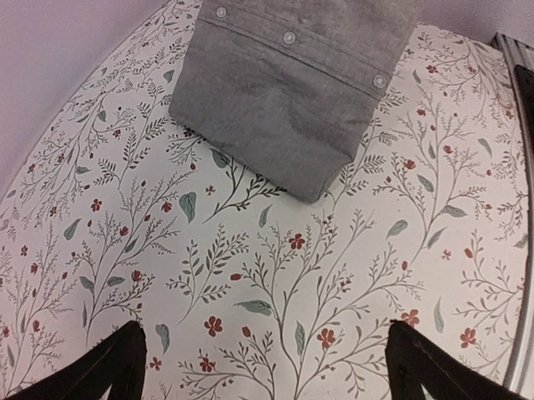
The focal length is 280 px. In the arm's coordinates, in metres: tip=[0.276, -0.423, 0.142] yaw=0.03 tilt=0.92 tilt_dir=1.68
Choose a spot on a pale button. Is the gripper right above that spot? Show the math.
Pale button: pixel (289, 37)
Spot straight below the gripper: (284, 334)
Error right in the picture ≈ 0.019 m
Error up in the picture ≈ 0.230 m
Picture right, in the arm's axes = (cos(yaw), sin(yaw)) = (cos(0.03), sin(0.03)) = (1.000, 0.030)
Picture up, in the arm's axes = (-sin(yaw), cos(yaw)) = (-0.030, 1.000)
Move = error right * picture right + error up * picture up = 0.019 * (1.000, 0.030) + 0.230 * (-0.030, 1.000) = (0.012, 0.231) m
New position = tip + move = (0.276, -0.423) + (0.012, 0.231) = (0.288, -0.192) m
Length of the move = sqrt(0.012^2 + 0.231^2) = 0.231 m
Lined up (within 0.02 m)? 0.231 >= 0.02, so no
